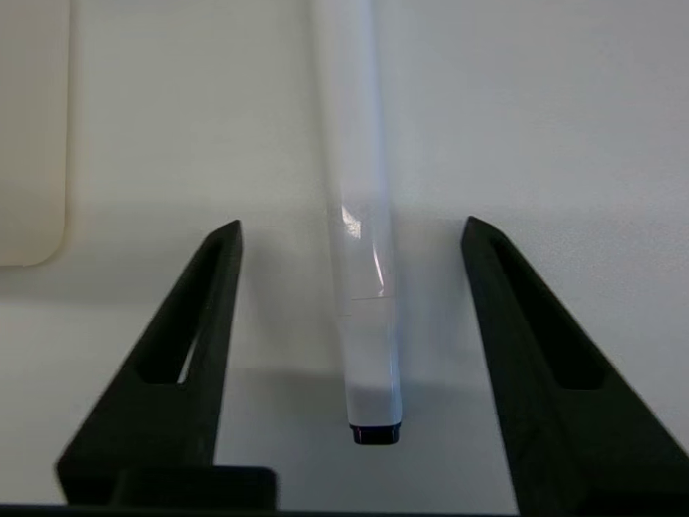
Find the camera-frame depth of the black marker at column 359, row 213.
15.2 cm

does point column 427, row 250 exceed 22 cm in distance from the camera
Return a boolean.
false

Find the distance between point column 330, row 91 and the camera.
15.7 cm

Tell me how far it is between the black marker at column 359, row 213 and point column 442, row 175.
3.0 cm

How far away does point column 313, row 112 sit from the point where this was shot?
16.2 cm

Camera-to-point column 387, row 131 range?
15.9 cm

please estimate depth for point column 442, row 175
15.7 cm

